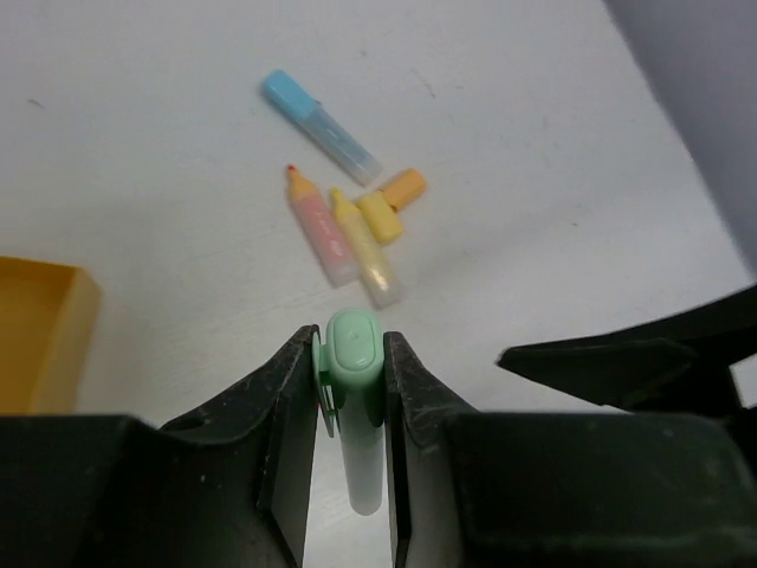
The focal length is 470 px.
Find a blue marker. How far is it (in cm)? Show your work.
Pixel: (319, 110)
Edge pixels: (268, 77), (375, 176)
Apparent size = √((375 - 268)² + (176 - 77)²) = 146 px
True size ≈ 11.6 cm
Depth = focal length × true size / apparent size = 470 × 11.6 / 146 = 37.3 cm
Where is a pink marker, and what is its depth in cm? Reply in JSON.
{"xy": [319, 225], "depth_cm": 35.7}
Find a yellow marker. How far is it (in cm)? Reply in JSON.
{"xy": [364, 247], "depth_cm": 36.3}
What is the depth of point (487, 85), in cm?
45.4
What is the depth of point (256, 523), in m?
0.072
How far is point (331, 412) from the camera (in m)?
0.135
